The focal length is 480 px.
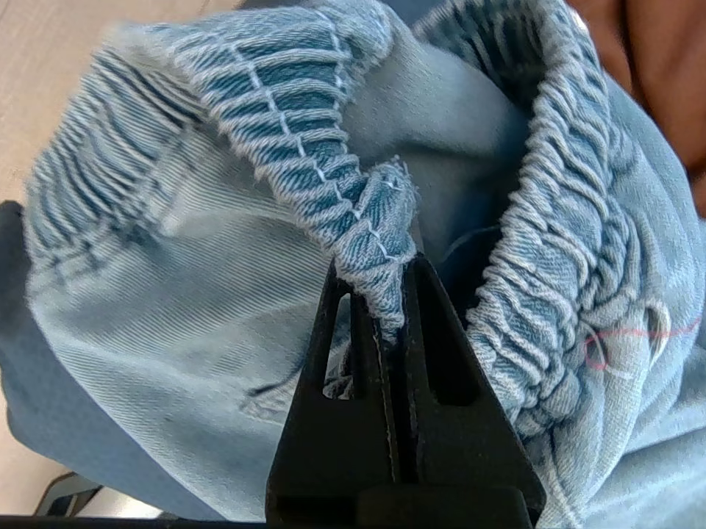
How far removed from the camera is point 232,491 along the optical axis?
16.8 centimetres

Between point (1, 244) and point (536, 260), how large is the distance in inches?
12.16

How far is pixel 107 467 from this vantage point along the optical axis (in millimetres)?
272

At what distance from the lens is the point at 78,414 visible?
10.10 inches

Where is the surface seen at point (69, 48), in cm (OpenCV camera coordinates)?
(-45.5, -34.5, 74.9)

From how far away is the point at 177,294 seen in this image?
0.147 metres

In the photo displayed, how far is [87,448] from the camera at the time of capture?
26.6 centimetres

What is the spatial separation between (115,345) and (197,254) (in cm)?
4.1

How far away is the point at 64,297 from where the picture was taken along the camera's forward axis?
14.7 centimetres

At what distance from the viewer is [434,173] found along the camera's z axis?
144 millimetres

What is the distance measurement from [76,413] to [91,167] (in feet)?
0.584

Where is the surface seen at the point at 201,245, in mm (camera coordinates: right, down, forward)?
(-46, -6, 143)

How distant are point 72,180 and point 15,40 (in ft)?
2.640

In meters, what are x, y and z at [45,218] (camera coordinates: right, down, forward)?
(-0.096, -0.014, 0.145)

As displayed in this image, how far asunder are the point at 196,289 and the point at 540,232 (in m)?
0.101

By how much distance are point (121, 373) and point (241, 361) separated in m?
0.042

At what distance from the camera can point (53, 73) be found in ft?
2.465

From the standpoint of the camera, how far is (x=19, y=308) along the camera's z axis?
0.254 metres
